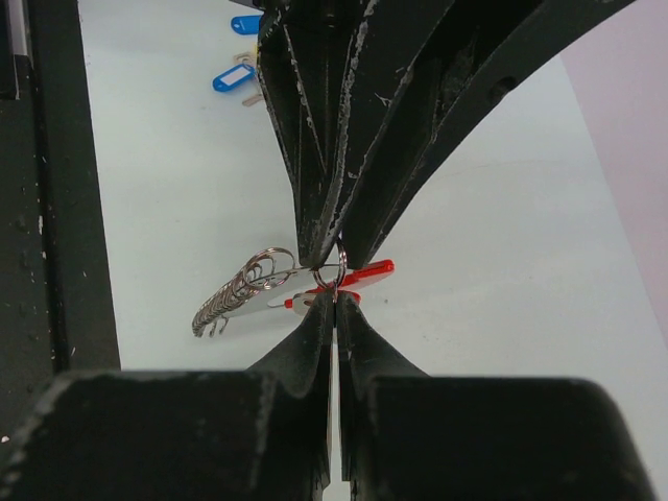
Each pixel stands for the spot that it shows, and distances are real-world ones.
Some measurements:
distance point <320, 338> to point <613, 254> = 63.0 cm.
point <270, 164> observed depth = 41.0 cm.
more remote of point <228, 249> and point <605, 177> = Point <605, 177>.
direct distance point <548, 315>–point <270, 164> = 38.0 cm.
